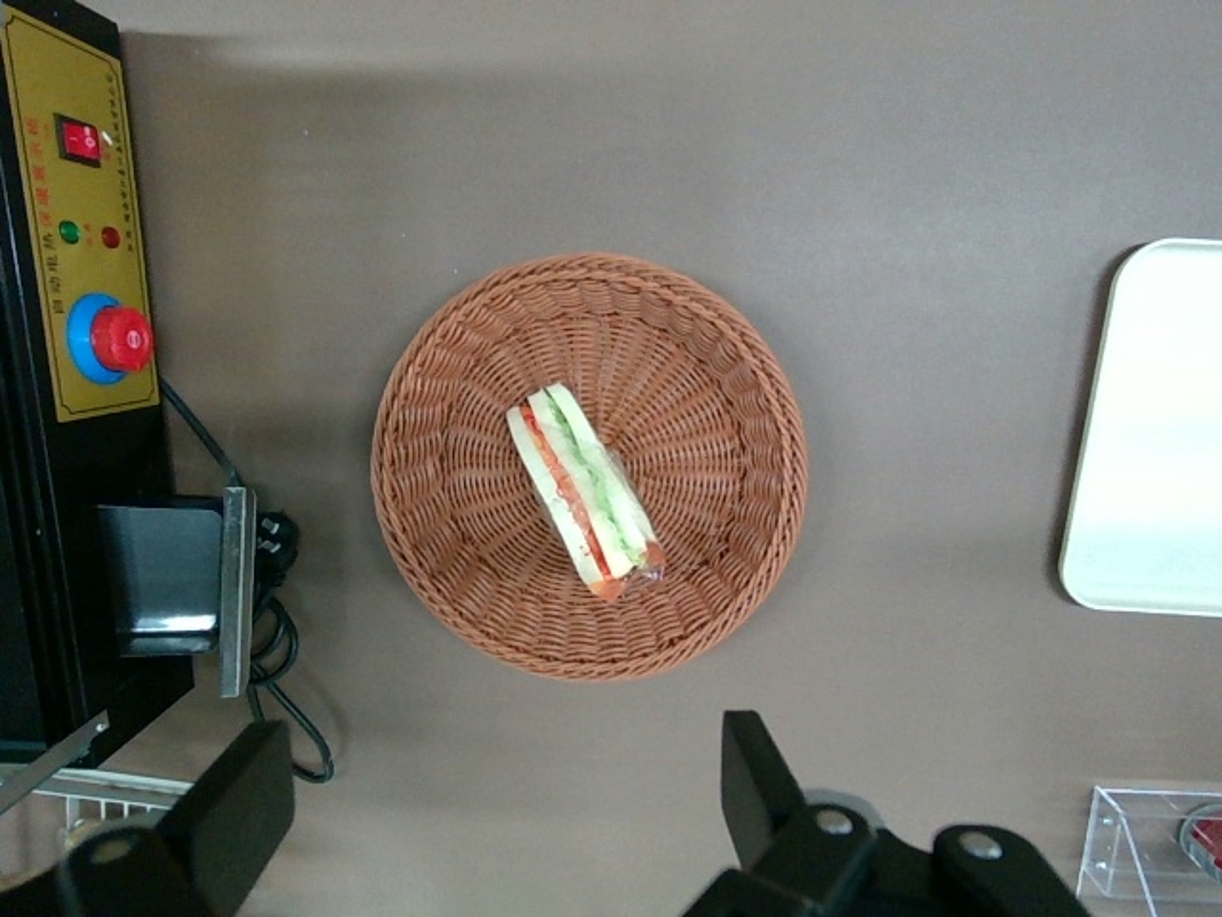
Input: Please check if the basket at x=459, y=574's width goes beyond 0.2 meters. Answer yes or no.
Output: Yes
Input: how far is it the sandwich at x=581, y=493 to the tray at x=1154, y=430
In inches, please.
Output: ~16.3 inches
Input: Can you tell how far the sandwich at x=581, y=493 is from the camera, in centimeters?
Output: It's roughly 45.6 centimeters from the lens.
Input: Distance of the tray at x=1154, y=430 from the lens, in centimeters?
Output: Its depth is about 52.5 centimeters.
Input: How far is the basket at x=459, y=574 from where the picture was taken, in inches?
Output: The basket at x=459, y=574 sits about 21.2 inches away.
